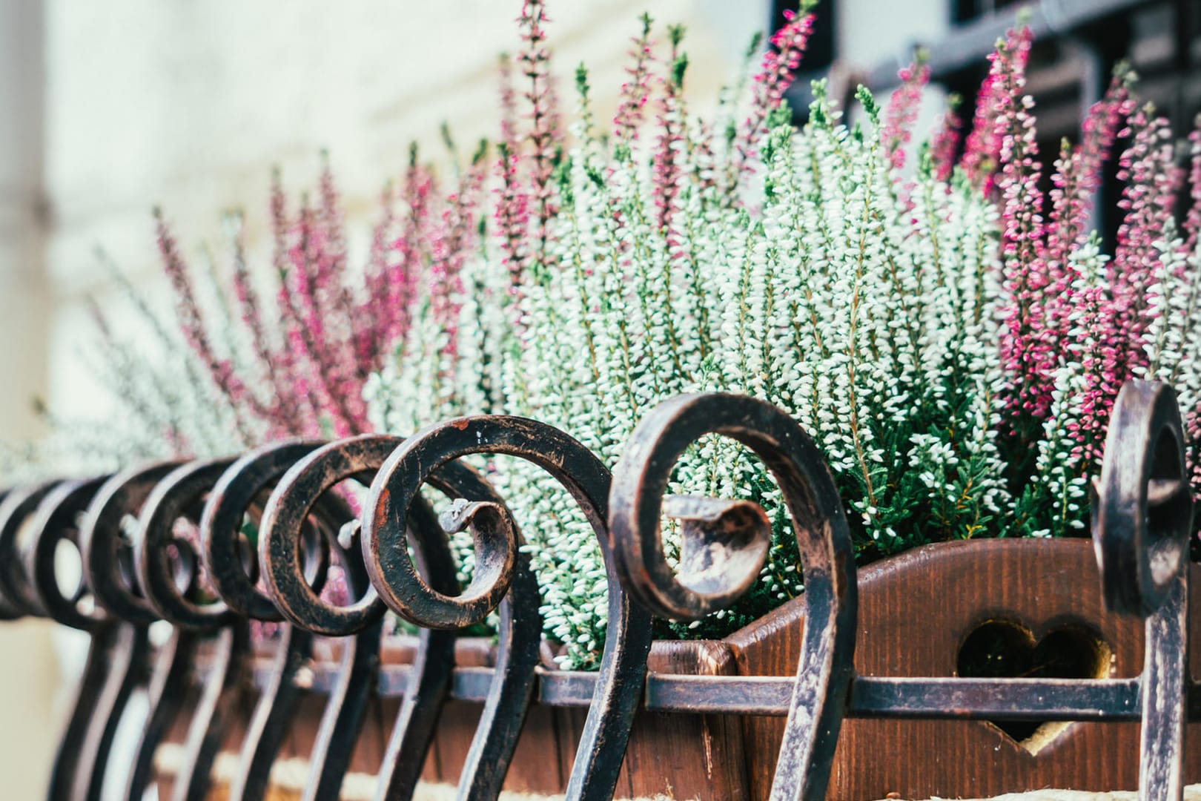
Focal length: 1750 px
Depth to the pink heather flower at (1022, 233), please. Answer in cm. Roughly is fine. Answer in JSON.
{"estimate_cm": 78}
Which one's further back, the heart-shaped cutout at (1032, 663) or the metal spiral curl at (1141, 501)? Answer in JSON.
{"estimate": "heart-shaped cutout"}
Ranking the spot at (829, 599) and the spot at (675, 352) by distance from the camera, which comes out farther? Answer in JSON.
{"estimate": "spot at (675, 352)"}
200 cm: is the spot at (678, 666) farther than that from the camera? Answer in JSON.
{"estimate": false}
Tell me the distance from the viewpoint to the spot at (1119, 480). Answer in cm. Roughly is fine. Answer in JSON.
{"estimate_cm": 57}
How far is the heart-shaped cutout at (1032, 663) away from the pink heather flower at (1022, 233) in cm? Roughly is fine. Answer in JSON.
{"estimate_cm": 19}
